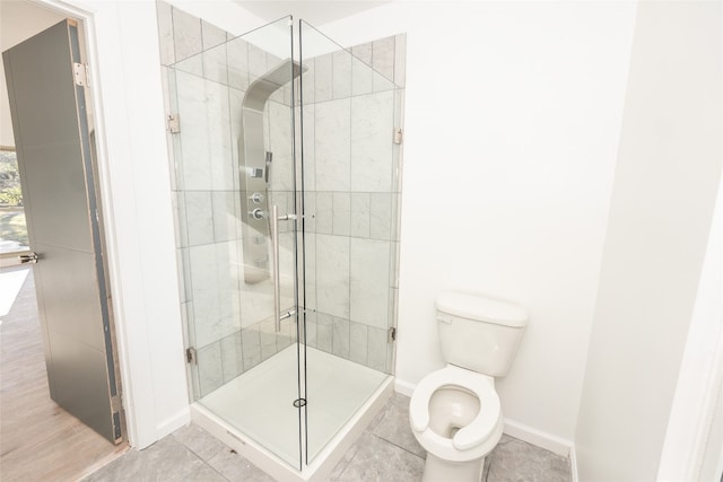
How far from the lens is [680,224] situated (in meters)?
0.75

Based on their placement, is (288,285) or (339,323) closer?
(288,285)

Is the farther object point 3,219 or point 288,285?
point 3,219

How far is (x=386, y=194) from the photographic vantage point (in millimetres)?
1960

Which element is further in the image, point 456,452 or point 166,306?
point 166,306

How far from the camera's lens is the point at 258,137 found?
1586mm

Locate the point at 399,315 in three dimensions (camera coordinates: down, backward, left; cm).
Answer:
(49, -208, -25)

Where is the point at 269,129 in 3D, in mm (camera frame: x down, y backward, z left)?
(-537, -1511, 442)

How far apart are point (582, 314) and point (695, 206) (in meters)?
1.02

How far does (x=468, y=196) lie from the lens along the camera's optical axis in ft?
5.70

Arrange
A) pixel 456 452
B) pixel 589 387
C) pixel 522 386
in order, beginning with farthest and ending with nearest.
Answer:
pixel 522 386 > pixel 589 387 > pixel 456 452

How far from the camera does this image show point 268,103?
1514 millimetres

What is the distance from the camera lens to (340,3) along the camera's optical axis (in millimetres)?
1852

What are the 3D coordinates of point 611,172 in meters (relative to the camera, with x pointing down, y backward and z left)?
(-0.31, -1.41, -1.12)

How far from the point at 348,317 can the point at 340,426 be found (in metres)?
0.62

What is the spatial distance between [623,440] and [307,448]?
4.00ft

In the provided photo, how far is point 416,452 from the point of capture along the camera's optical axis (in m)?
1.65

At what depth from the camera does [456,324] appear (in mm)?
1642

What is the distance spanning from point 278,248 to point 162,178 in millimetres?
714

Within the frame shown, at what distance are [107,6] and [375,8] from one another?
1337mm

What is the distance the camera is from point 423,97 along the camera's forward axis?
5.89ft

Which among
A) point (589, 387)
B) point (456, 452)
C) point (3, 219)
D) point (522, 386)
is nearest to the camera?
point (456, 452)

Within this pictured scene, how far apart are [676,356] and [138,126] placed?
206 centimetres
